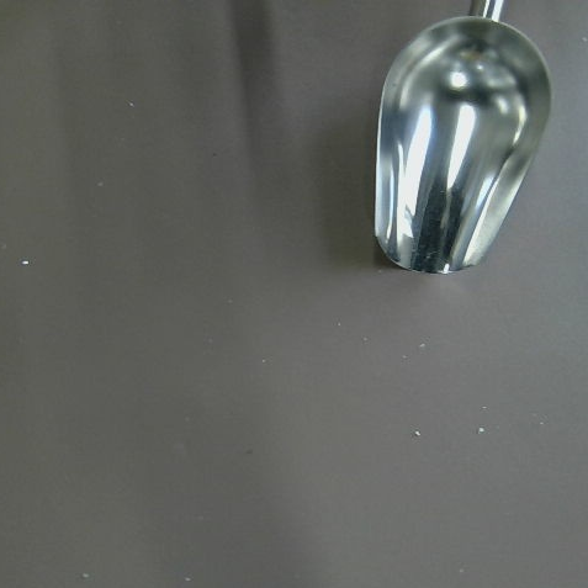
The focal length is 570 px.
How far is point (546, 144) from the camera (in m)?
0.368
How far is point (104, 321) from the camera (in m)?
0.372
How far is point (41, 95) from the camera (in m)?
0.385
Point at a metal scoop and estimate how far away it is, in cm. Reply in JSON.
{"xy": [467, 89], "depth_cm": 34.3}
